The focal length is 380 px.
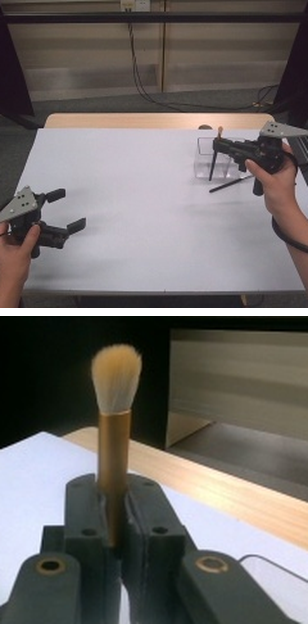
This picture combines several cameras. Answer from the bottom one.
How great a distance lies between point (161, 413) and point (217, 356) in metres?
0.374

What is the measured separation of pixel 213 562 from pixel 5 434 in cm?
133.4

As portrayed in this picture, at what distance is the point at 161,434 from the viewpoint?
152.6cm

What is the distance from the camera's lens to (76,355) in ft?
4.658

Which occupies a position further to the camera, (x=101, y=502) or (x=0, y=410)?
(x=0, y=410)

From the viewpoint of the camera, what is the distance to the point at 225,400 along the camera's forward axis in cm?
170.5

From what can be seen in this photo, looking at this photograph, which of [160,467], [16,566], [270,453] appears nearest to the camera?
[16,566]

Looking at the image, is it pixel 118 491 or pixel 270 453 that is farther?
pixel 270 453

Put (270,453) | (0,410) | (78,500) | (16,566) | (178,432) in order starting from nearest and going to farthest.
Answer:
(78,500)
(16,566)
(0,410)
(270,453)
(178,432)

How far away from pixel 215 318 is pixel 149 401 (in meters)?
0.394

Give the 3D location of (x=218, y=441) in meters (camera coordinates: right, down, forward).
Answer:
(0.330, -0.151, 2.123)

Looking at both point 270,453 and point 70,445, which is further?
point 270,453

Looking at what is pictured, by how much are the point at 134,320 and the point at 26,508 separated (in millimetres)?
1088

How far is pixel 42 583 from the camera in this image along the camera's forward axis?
6.0 centimetres

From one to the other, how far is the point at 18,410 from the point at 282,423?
101.4cm

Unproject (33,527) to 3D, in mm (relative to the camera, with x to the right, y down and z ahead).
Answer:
(-136, 66, 408)

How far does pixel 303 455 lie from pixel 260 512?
157.2 cm

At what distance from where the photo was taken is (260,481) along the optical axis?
176.1cm

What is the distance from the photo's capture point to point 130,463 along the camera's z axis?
1.898 feet

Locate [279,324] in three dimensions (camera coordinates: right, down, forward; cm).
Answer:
(30.9, -37.2, 105.2)

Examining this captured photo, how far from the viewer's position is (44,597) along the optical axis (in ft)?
0.187

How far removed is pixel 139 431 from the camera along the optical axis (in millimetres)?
1493

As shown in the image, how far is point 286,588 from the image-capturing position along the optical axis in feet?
1.085
